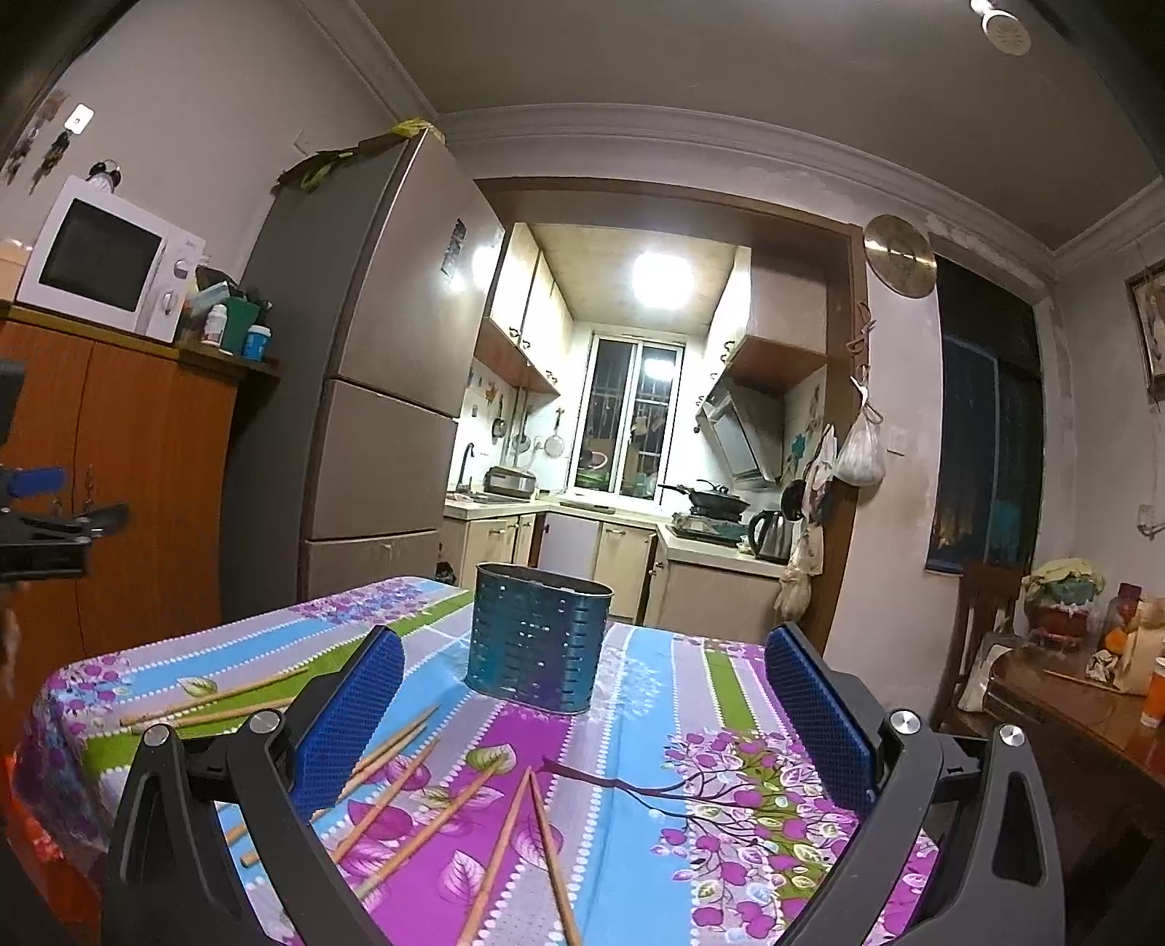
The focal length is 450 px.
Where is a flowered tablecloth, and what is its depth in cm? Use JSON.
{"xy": [656, 837], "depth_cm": 25.2}
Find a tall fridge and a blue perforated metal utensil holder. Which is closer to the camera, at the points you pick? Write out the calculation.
Tall fridge: at (379, 379), depth: about 94.3 cm
Blue perforated metal utensil holder: at (539, 648), depth: about 44.5 cm
Comparison: 44.5 < 94.3
Closer to the camera: blue perforated metal utensil holder
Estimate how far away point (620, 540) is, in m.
3.060
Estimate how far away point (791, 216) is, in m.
1.290
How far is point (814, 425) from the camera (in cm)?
172.5
